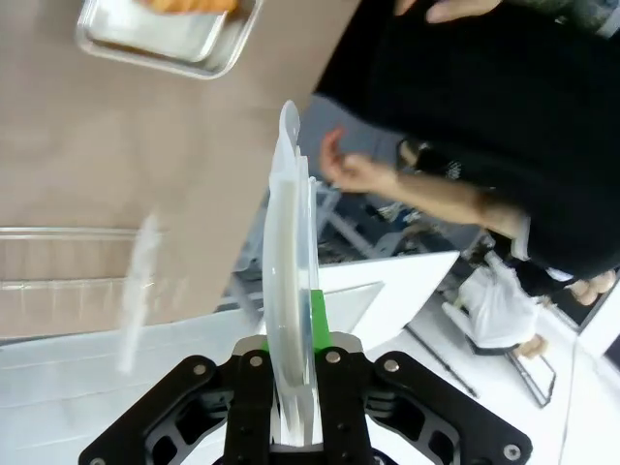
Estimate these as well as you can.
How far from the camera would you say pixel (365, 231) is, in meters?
About 2.064 meters from the camera.
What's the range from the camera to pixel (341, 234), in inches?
I'd estimate 84.1 inches.
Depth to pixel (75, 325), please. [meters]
0.476 meters from the camera.
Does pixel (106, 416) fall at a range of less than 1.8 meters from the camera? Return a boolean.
true
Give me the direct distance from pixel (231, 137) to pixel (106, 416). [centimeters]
It's about 139.6 centimeters.
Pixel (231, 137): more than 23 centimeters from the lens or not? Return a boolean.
true
